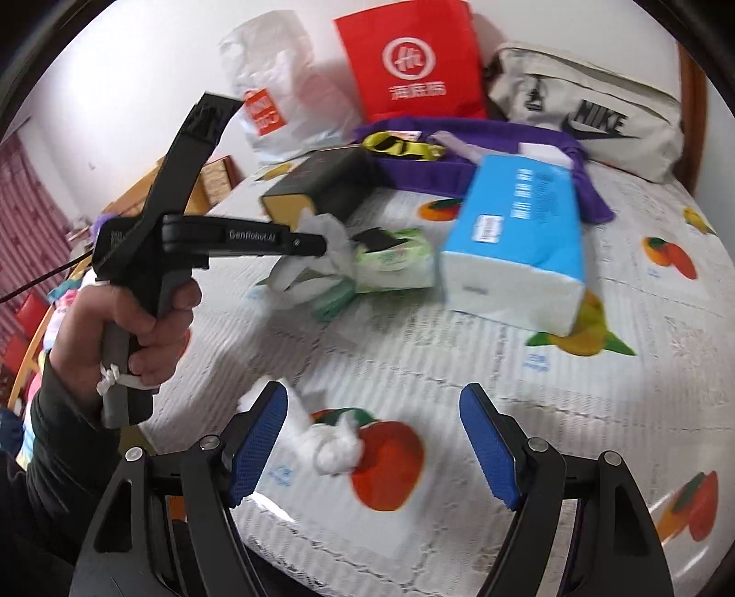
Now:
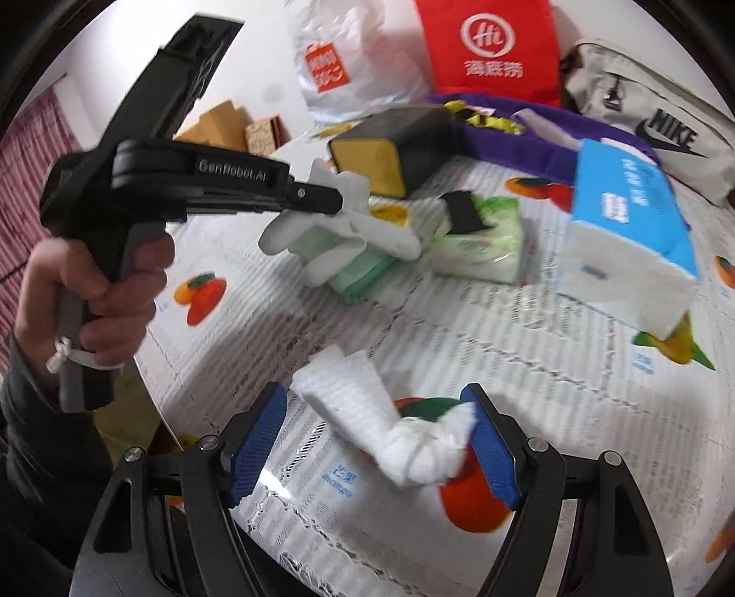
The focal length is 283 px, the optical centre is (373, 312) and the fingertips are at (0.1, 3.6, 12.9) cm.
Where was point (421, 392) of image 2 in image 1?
[333, 405]
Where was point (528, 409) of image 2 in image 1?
[418, 413]
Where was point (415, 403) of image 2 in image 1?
[328, 414]
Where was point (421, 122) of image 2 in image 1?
[336, 169]
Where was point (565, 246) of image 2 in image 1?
[445, 271]
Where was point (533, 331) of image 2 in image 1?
[423, 348]
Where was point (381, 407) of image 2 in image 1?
[297, 418]
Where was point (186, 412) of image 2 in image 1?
[169, 439]
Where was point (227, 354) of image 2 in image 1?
[198, 388]
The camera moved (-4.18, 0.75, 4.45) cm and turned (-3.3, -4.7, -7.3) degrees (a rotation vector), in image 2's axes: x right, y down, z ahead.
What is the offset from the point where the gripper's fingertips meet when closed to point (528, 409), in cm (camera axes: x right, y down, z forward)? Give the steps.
Match in image 1: (418, 413)
Lens distortion: too large to triangulate
Depth by eye ≈ 11.3 cm
Right of the camera ≈ 7.3 cm
Down from the camera ≈ 4.6 cm
From the fingertips = (right, down, depth) - fingertips = (7.3, 4.6, 11.3) - (0.1, 3.6, 12.9) = (7.2, 1.0, -1.6) cm
Between the fingers? no
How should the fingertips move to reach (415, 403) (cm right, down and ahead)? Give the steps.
Match in image 1: (328, 414)
Lens distortion: too large to triangulate
Depth by eye ≈ 13.0 cm
Right of the camera ≈ 2.0 cm
Down from the camera ≈ 4.4 cm
From the fingertips = (right, down, depth) - fingertips = (2.0, 4.4, 13.0) - (0.1, 3.6, 12.9) = (1.9, 0.8, 0.1) cm
Between the fingers? yes
